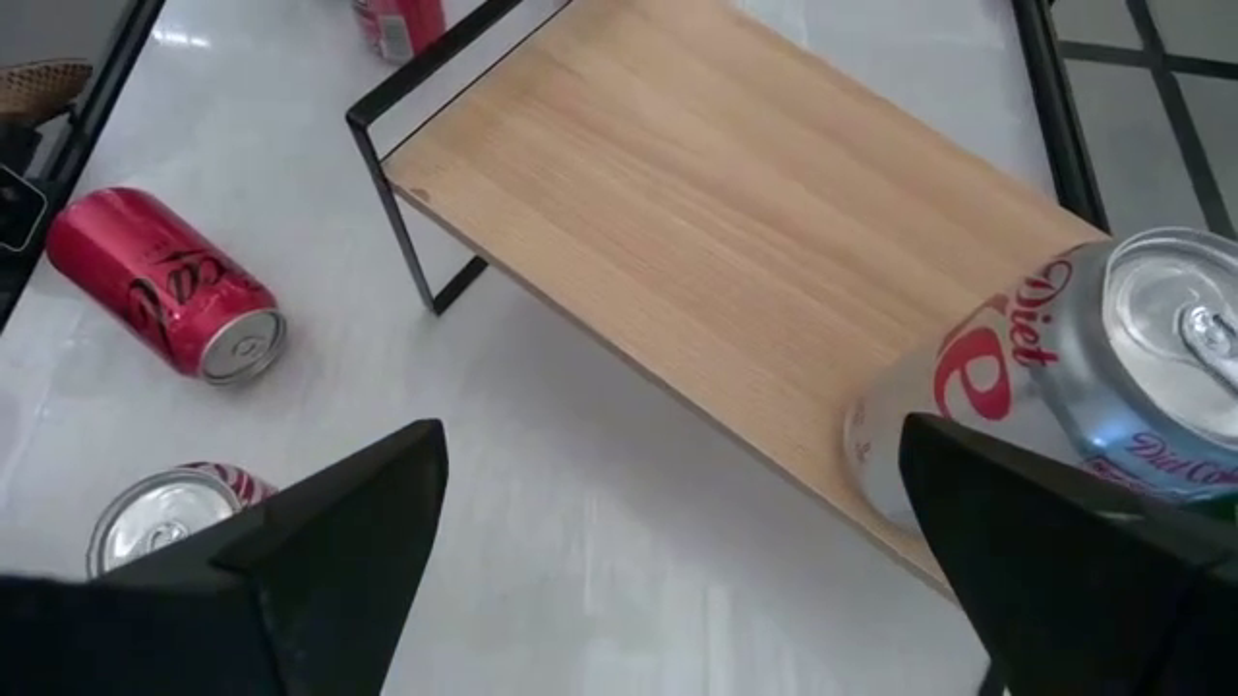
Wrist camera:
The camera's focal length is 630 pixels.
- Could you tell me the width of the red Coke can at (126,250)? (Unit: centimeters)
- Approximately 6.1 cm.
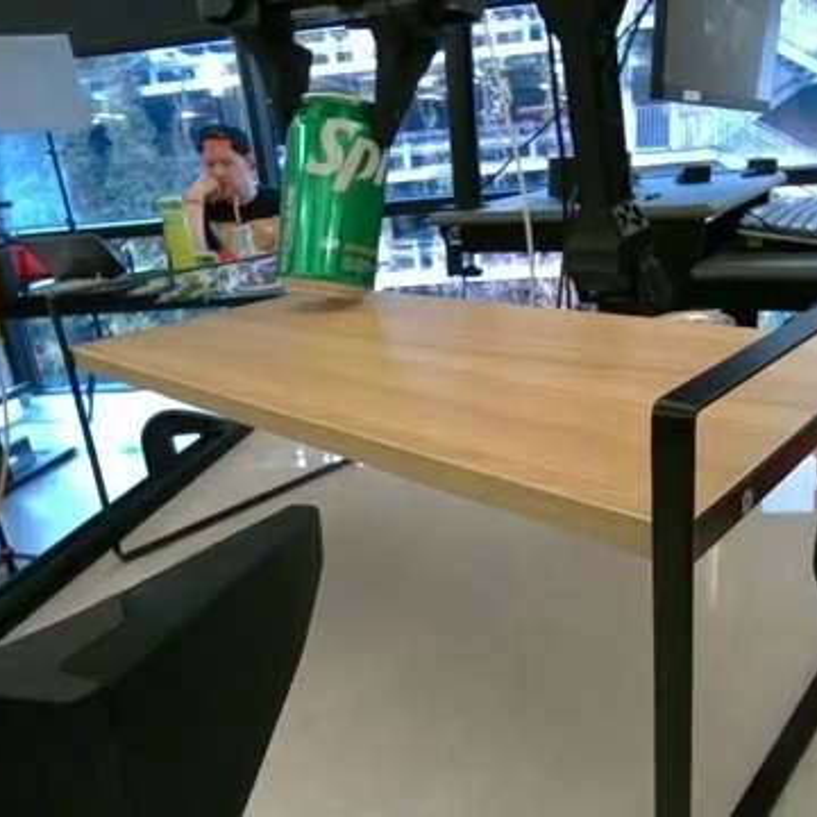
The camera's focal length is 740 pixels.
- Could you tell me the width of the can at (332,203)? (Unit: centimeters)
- Approximately 5.9 cm.
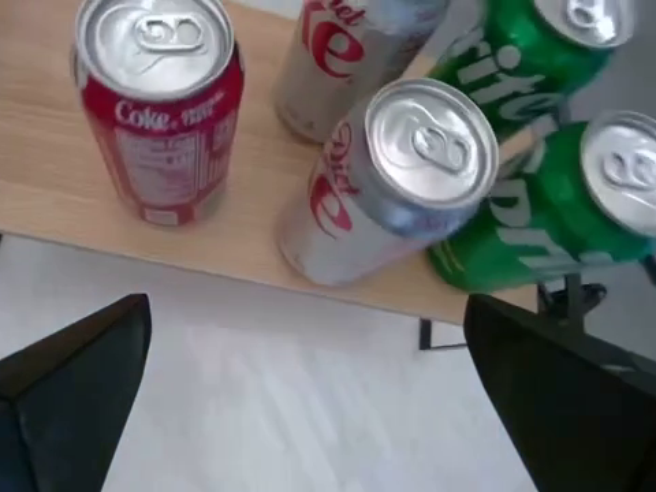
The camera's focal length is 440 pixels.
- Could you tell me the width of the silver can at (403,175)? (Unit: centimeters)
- Approximately 5.9 cm.
